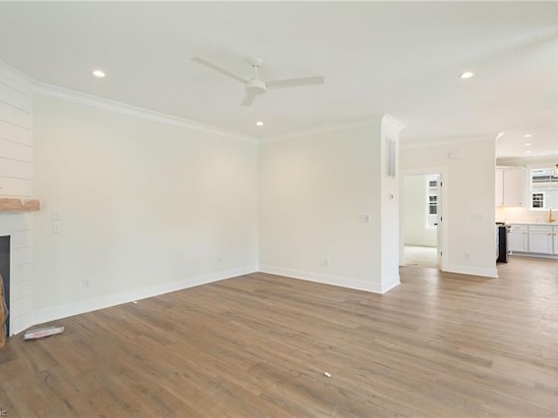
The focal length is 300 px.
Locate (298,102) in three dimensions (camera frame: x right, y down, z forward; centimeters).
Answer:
(27, -147, 410)

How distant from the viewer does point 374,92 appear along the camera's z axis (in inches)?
146

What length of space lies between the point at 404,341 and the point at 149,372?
7.94 ft

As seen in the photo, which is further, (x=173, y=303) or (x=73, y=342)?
(x=173, y=303)

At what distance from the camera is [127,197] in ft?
14.3

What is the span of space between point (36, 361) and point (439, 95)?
17.0 feet

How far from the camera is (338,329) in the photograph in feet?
11.0

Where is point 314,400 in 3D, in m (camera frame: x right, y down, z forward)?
(0.26, 1.38, 2.14)

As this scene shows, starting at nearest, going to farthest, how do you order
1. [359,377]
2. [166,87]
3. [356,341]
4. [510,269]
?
[359,377], [356,341], [166,87], [510,269]

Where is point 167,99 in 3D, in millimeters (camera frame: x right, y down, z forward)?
(-1478, -1459, 4015)

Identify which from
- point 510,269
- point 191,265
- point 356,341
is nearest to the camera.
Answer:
point 356,341

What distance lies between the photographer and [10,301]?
129 inches

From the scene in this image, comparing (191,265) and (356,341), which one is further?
(191,265)

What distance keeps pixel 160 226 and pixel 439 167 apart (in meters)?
5.62

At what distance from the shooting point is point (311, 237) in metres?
5.58

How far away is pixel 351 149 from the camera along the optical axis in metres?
5.04

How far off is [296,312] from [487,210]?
4.51 m

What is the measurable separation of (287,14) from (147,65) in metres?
1.62

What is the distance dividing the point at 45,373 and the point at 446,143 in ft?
23.4

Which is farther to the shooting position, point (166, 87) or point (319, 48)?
point (166, 87)

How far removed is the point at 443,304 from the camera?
13.6 ft

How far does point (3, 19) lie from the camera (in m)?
2.35

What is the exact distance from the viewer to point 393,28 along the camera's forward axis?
2360mm
